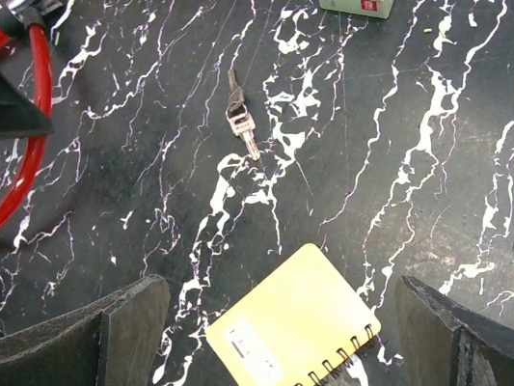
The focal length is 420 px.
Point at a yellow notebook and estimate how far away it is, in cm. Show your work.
Location: (300, 323)
Edge pixels: (236, 379), (348, 283)
Size in pixels = sqrt((348 - 236)^2 + (379 - 283)^2) = 148 px
Real size: about 10.5 cm
Distance from the camera = focal length * real size / size in pixels = 420 * 10.5 / 148 = 29.8 cm
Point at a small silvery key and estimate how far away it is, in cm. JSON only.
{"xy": [237, 115], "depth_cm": 33.5}
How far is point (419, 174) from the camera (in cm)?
30.3
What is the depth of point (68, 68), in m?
0.382
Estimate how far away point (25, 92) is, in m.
0.388
